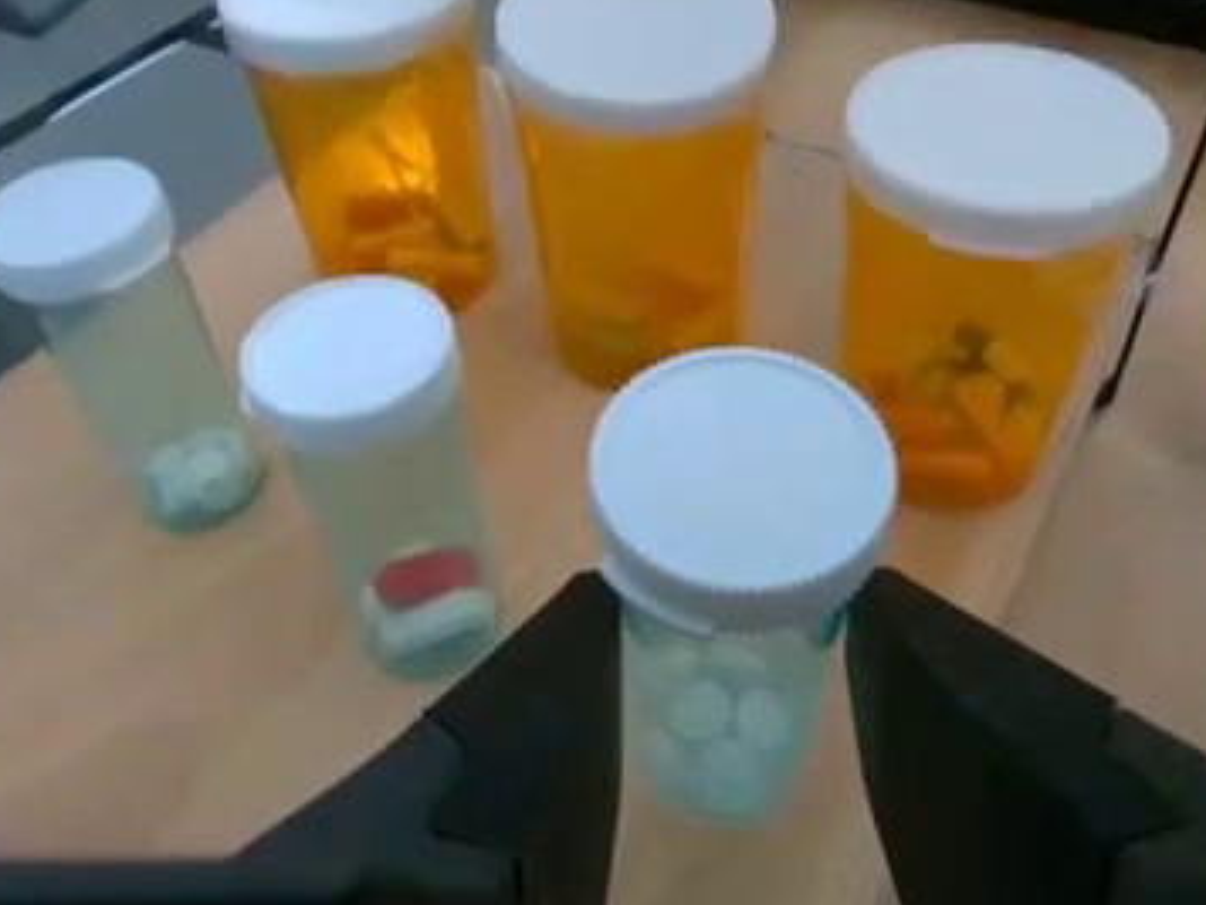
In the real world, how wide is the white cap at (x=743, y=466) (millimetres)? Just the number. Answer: 26
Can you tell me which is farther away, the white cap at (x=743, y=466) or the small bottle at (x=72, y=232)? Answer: small bottle
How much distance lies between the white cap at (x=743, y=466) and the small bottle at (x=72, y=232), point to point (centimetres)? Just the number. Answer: 11.4
